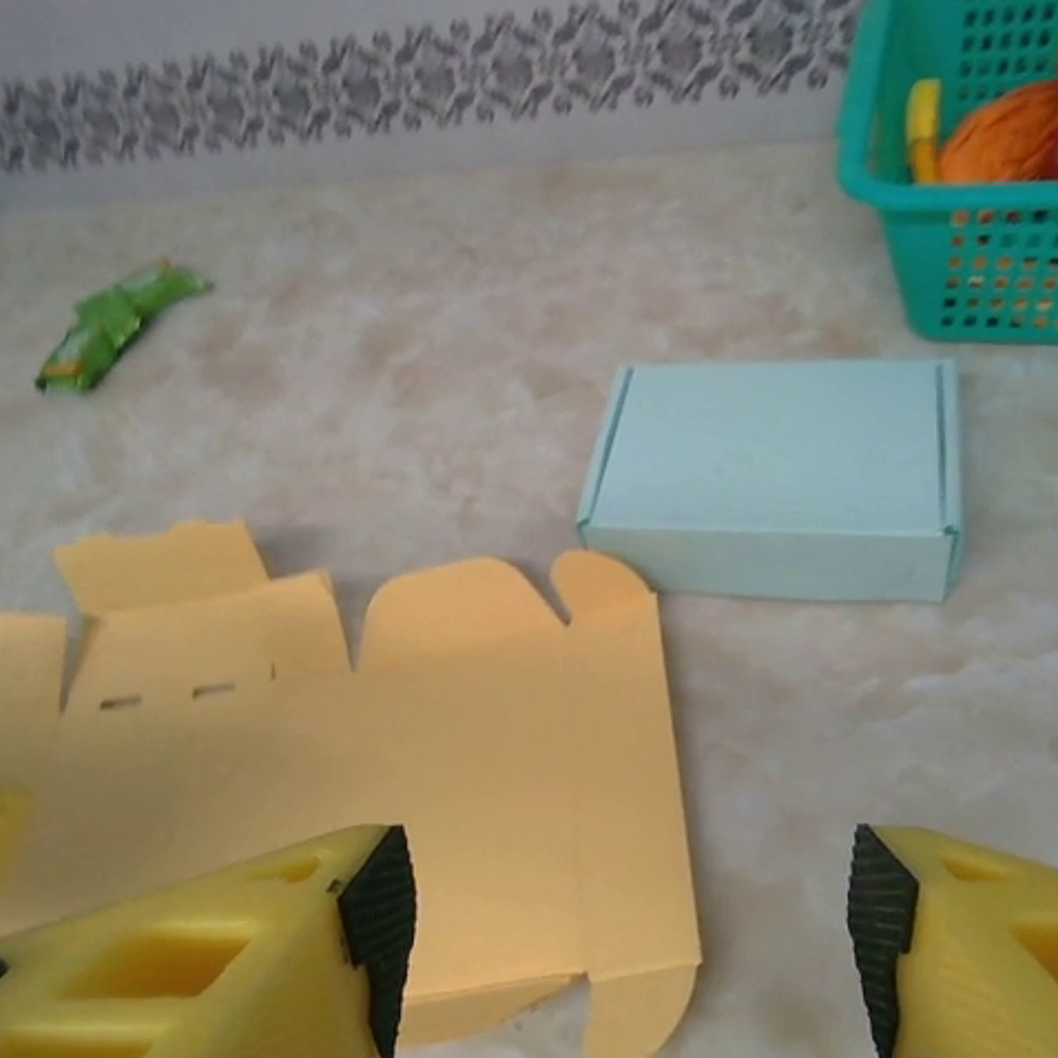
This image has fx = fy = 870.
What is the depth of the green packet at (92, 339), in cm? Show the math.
Actual span ~ 12.6 cm
Edge pixels: (37, 387), (177, 267)
Apparent span = sqrt((177 - 37)**2 + (387 - 267)**2) = 184 px
Depth = focal length * actual span / apparent span = 870 * 12.6 / 184 = 59.6 cm
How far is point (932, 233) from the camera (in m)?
0.381
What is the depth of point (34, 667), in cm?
39.7
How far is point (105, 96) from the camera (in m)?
0.678
